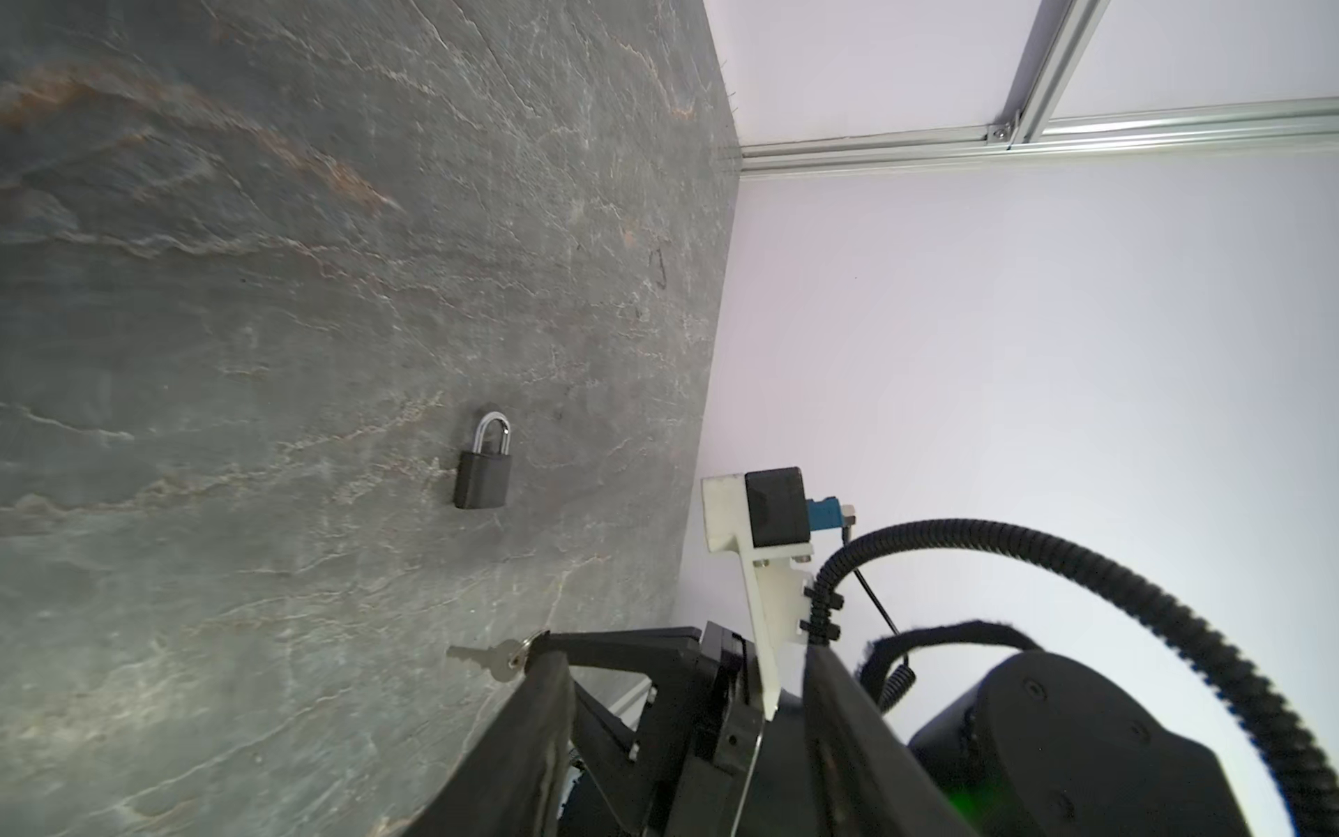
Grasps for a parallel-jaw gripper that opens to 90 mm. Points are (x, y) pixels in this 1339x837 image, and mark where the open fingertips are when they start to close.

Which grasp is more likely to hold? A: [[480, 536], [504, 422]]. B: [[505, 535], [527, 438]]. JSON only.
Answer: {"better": "A", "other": "misses"}

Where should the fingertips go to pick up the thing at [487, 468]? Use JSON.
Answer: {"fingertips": [[428, 491], [518, 465]]}

